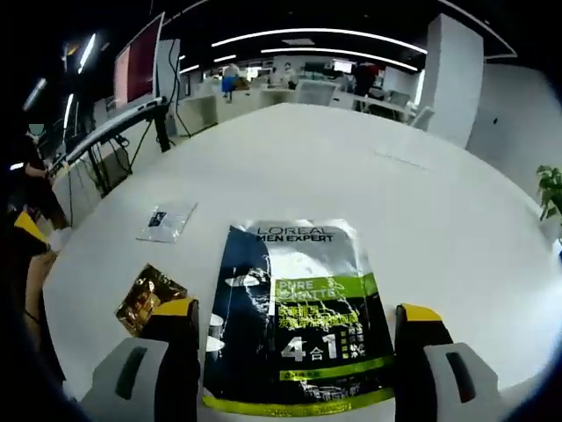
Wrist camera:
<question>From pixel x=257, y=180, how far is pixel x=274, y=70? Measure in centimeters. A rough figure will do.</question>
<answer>476</answer>
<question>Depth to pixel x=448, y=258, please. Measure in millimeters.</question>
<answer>140</answer>
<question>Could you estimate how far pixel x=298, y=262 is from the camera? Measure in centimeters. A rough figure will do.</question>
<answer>14</answer>
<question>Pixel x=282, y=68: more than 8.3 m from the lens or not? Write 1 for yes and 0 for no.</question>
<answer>0</answer>
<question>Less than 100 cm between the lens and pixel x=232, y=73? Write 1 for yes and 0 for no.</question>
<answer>0</answer>
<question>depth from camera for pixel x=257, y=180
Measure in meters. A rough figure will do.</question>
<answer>0.24</answer>
